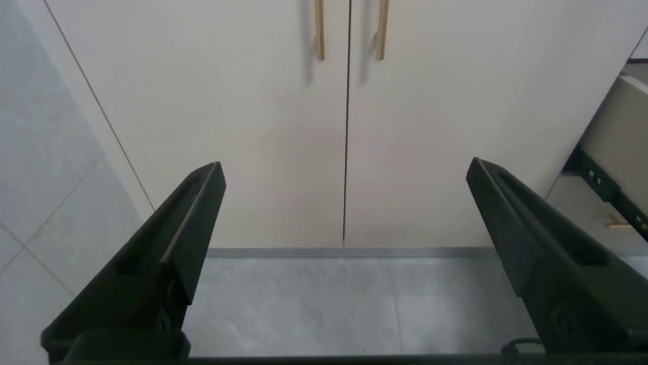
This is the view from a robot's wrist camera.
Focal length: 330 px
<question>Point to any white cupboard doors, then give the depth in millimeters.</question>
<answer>column 457, row 121, 555mm</answer>
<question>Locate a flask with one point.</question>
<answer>I don't see a flask.</answer>
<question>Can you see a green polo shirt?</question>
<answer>No.</answer>
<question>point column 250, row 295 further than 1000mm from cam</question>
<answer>No.</answer>
